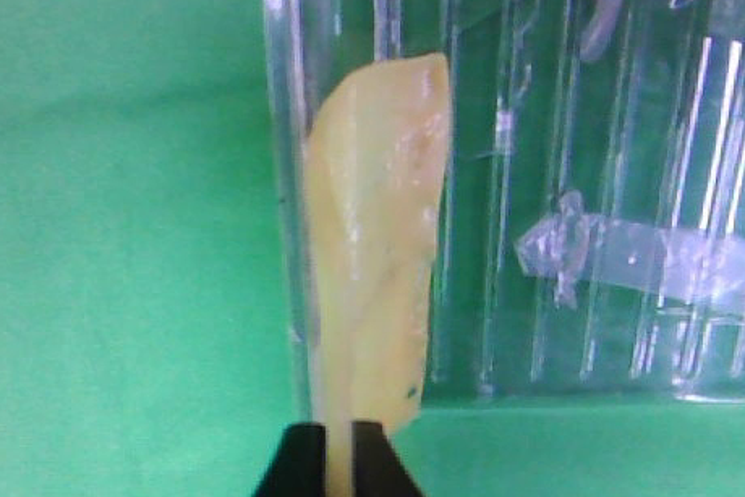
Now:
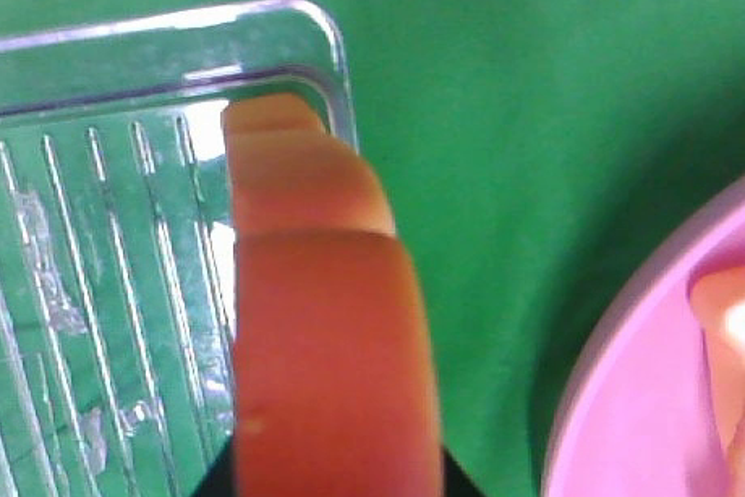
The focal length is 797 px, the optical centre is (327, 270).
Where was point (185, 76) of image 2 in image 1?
out of view
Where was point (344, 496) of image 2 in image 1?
moved
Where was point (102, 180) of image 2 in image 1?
out of view
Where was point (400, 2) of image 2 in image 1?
out of view
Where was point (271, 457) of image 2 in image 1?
moved
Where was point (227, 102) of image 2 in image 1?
out of view
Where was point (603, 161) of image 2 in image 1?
out of view
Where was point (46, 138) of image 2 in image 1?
out of view
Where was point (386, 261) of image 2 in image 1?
moved
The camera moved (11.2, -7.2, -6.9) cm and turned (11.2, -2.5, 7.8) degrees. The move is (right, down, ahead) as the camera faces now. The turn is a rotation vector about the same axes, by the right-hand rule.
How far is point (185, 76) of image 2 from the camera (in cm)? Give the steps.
In image 1: out of view, so can't triangulate
Depth ≈ 18.8 cm
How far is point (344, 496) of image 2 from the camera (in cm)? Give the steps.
In image 1: it moved, so can't triangulate
Depth ≈ 7.0 cm
